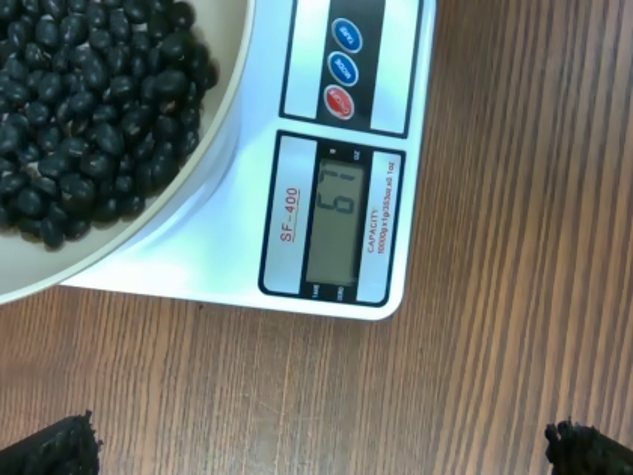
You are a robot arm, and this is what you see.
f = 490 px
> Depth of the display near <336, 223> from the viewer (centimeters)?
~20.5 centimeters
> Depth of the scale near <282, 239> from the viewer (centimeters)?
~20.1 centimeters
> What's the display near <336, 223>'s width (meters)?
~0.020 meters
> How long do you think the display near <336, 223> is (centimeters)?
~5.2 centimeters
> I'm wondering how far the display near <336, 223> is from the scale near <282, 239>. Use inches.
~0.9 inches
